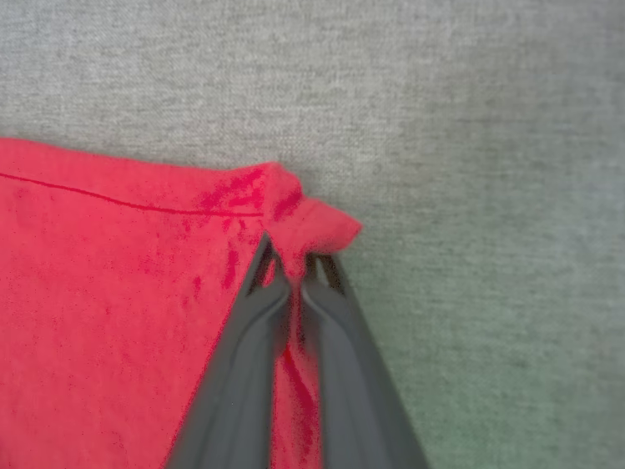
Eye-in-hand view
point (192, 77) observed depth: 12 cm
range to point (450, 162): 11 cm
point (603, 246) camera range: 10 cm
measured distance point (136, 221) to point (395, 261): 8 cm
